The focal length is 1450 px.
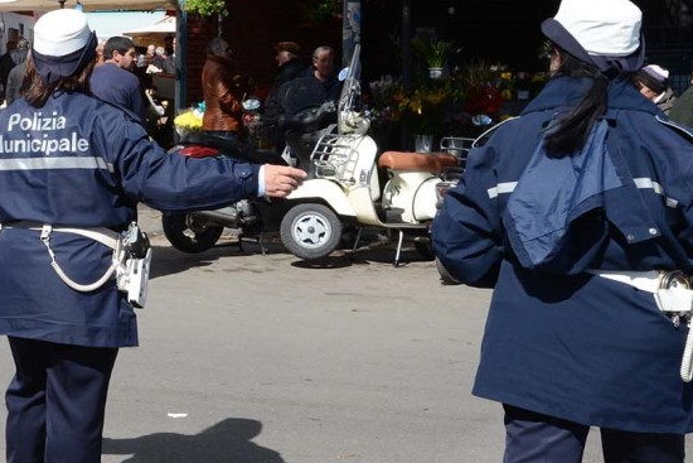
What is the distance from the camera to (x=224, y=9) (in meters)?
15.8

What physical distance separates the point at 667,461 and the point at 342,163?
7559 mm

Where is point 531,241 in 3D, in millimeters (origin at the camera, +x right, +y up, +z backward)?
(475, -26, -3727)

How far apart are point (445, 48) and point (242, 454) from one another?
763 cm

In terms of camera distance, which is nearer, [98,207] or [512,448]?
[512,448]

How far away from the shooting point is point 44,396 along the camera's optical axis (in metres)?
4.89

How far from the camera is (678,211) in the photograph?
3785mm

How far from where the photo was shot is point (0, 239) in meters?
4.78

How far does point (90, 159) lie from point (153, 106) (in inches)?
387

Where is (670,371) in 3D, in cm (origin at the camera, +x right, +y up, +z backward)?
(86, -37, -384)

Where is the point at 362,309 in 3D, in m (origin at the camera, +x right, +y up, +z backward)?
(0.11, -0.54, -9.98)

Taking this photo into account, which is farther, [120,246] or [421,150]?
[421,150]

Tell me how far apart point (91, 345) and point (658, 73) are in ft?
15.4

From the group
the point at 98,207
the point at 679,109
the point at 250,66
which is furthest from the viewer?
the point at 250,66

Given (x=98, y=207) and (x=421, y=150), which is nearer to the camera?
(x=98, y=207)

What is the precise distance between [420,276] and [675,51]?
4353 mm

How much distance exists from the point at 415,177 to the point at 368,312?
1803mm

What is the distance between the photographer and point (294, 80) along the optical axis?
12678 mm

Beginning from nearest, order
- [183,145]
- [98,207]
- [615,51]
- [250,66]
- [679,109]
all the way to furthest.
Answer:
[615,51] < [98,207] < [679,109] < [183,145] < [250,66]

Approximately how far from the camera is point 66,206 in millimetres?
4612

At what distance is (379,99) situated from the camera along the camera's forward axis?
508 inches

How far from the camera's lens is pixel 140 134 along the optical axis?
183 inches

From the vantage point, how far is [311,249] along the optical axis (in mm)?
11343
